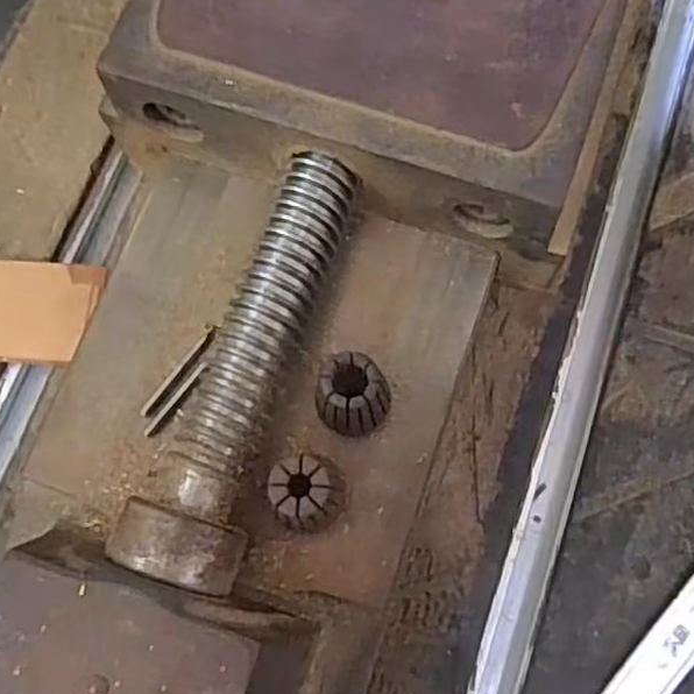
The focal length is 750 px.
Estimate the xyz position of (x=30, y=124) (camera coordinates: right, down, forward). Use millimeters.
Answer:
(-128, -91, 315)

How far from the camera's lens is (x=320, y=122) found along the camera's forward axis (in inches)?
7.64

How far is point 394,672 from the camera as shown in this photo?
0.253m

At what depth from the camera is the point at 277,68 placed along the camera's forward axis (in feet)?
0.653

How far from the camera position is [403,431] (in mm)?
211

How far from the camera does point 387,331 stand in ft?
0.718

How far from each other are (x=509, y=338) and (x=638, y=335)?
4.9 centimetres

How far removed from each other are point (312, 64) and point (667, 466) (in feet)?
0.602

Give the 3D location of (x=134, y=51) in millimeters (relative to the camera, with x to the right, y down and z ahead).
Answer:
(-55, -77, 201)

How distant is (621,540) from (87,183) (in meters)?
0.246

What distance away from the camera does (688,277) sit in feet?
0.933

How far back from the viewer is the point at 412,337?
0.713 feet

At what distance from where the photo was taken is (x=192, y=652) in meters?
0.160

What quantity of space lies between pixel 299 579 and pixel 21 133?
0.728ft

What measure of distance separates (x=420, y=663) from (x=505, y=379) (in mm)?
104

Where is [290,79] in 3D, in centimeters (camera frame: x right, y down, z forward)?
(-1.4, -7.0, 19.8)

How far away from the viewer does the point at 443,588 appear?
0.260 metres
